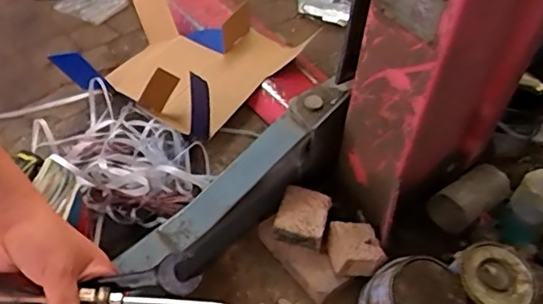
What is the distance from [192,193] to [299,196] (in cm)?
26.4

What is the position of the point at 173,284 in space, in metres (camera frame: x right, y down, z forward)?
(-0.076, 0.103, 0.415)

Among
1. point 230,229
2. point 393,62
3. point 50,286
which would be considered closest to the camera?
point 50,286

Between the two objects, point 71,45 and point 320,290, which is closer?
point 320,290

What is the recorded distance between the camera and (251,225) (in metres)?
1.290

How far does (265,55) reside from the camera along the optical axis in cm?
167.4

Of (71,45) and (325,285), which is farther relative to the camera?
(71,45)

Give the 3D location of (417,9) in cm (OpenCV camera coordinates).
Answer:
(23.2, -22.8, 86.6)

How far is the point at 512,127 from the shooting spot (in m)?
1.355

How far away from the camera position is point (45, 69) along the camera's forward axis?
1663 mm

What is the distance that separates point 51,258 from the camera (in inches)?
15.33

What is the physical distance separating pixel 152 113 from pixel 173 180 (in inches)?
8.77

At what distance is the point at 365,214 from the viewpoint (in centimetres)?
125.0

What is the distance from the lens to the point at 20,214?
40.3 centimetres

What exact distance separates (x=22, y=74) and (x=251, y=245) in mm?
953

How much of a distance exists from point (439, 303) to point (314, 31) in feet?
3.286

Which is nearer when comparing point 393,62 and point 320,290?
point 393,62

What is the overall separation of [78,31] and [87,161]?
0.698m

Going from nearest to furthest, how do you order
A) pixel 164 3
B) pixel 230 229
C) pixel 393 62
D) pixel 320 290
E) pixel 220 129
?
pixel 393 62 → pixel 320 290 → pixel 230 229 → pixel 220 129 → pixel 164 3

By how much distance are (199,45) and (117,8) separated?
393 millimetres

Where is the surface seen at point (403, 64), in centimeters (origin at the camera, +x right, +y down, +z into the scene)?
(22.9, -15.3, 94.3)

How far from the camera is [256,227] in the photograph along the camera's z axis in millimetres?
1282

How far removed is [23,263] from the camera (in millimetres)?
396
